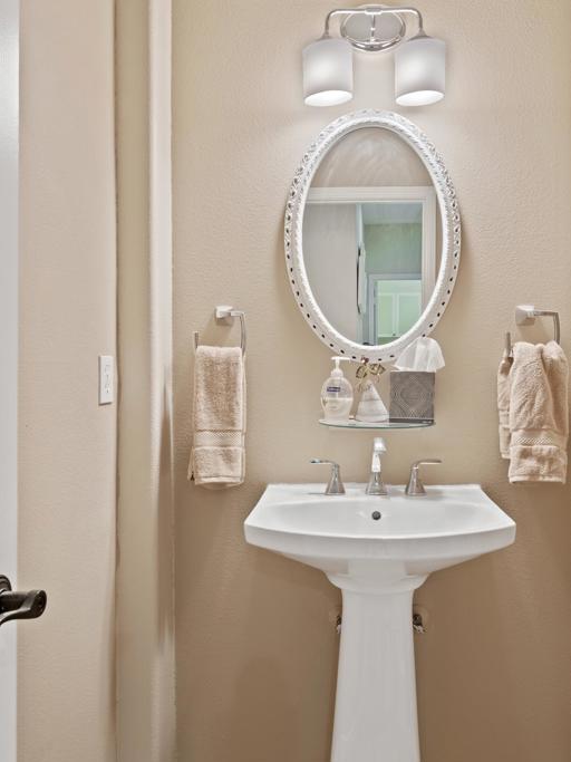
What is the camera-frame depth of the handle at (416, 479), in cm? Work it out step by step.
Opposite edges: (429, 458), (409, 496)
Actual size across the view ≈ 10.9 cm
Apparent size = √((429 - 409)² + (496 - 458)²) = 43 px
Focal length ≈ 570 px
Distance = focal length × actual size / apparent size = 570 × 10.9 / 43 = 144.5 cm
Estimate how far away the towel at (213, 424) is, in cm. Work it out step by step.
Opposite edges: (222, 346), (216, 485)
Actual size across the view ≈ 37.3 cm
Apparent size = √((222 - 216)² + (485 - 346)²) = 139 px
Distance = focal length × actual size / apparent size = 570 × 37.3 / 139 = 153.0 cm
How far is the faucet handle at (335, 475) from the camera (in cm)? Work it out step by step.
Opposite edges: (322, 458), (339, 495)
Actual size across the view ≈ 10.2 cm
Apparent size = √((339 - 322)² + (495 - 458)²) = 41 px
Distance = focal length × actual size / apparent size = 570 × 10.2 / 41 = 141.8 cm
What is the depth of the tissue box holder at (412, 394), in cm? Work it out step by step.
Opposite edges: (412, 370), (412, 423)
Actual size across the view ≈ 13.8 cm
Apparent size = 423 - 370 = 53 px
Distance = focal length × actual size / apparent size = 570 × 13.8 / 53 = 148.4 cm
